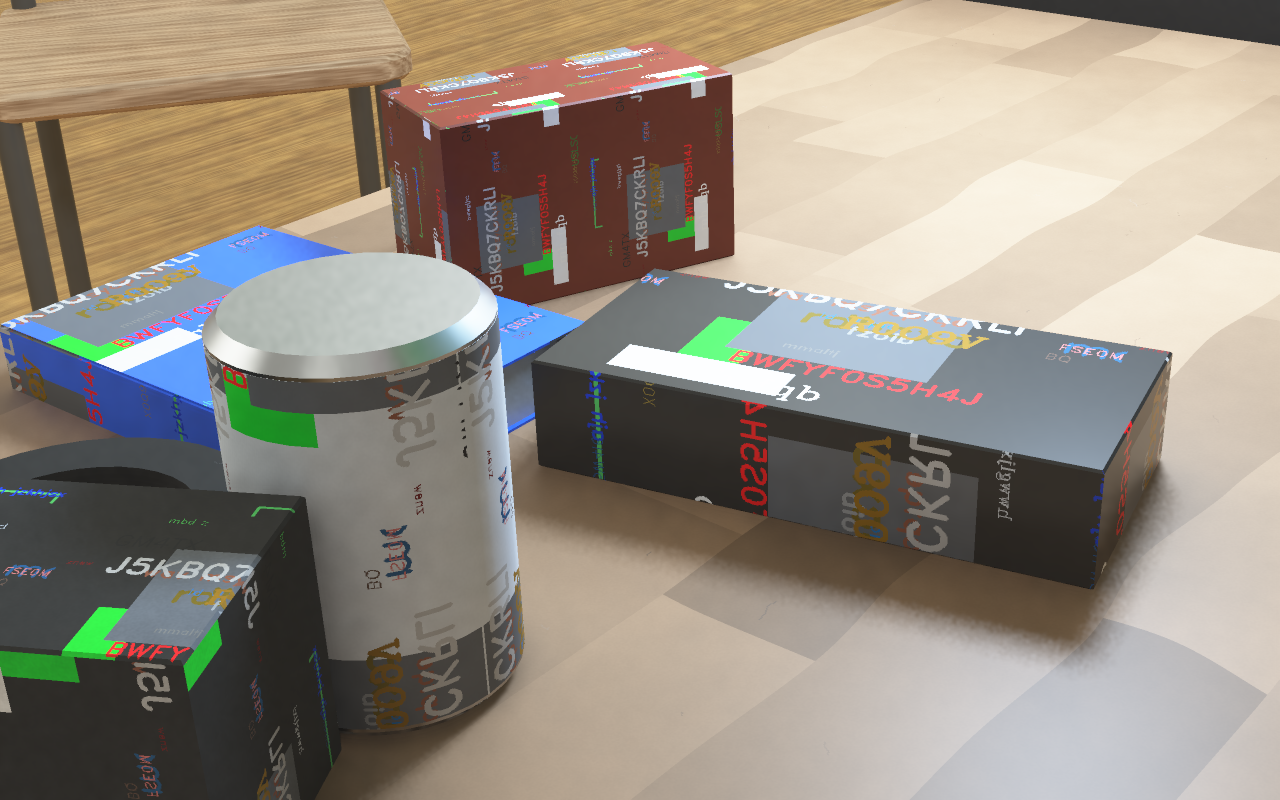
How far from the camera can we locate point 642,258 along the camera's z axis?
71.9 centimetres

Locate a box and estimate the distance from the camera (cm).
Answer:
(861, 420), 51.1 cm

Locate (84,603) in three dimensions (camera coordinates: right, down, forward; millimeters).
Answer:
(-120, 44, 367)

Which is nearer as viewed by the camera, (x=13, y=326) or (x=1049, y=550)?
(x=1049, y=550)

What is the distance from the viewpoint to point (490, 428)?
0.428 meters

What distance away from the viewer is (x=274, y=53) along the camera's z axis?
1771 millimetres

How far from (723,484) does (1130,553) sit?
0.126m

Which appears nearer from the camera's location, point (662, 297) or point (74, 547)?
point (74, 547)

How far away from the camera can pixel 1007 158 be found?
845 millimetres

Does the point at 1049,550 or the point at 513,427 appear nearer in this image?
the point at 1049,550

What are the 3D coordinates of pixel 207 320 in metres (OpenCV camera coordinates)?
(-0.108, -0.020, 0.426)

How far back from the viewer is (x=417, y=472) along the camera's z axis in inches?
16.23

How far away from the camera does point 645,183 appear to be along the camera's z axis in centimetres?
70.5

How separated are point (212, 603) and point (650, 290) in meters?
0.274

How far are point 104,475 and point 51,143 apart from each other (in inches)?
65.47

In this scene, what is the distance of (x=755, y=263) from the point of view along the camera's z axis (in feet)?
2.405

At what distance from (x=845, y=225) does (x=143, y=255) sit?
77.50 inches

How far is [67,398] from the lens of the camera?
24.53 inches
